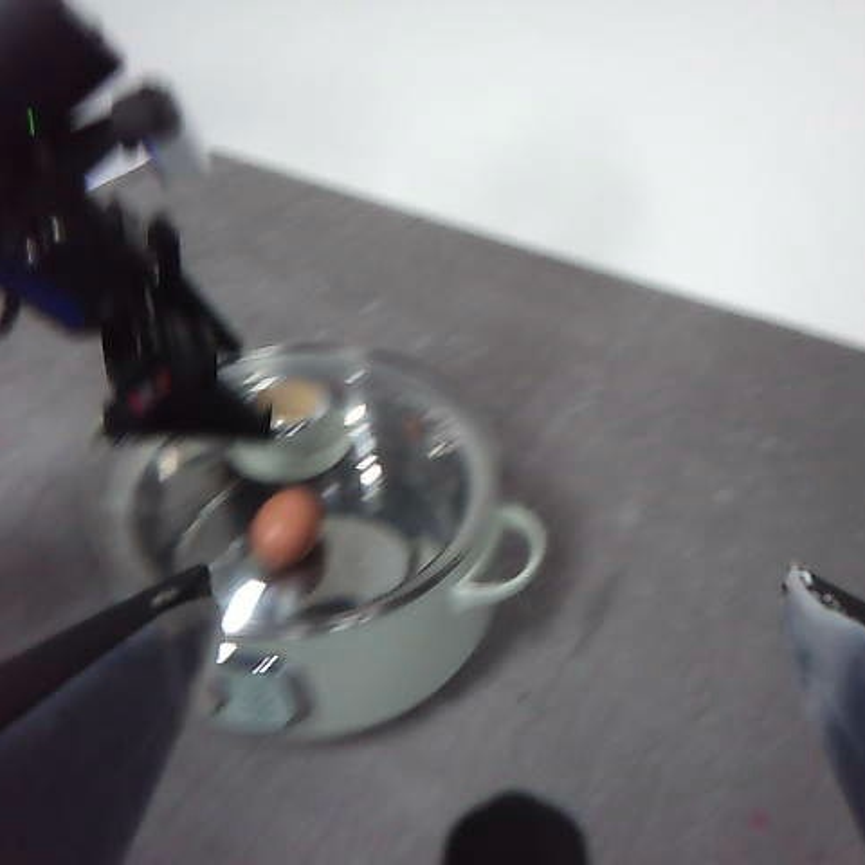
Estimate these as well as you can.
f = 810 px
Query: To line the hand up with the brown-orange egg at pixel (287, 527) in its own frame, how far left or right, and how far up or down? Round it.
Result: Left by 6in, down by 7in
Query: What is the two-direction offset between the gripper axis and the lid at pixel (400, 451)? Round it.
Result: Left by 3in, down by 6in
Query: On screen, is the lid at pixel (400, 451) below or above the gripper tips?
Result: Above
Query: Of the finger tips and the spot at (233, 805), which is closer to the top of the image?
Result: The finger tips
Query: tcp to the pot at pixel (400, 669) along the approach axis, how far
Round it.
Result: ~11in
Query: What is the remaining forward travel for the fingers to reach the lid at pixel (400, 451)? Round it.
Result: ~16in
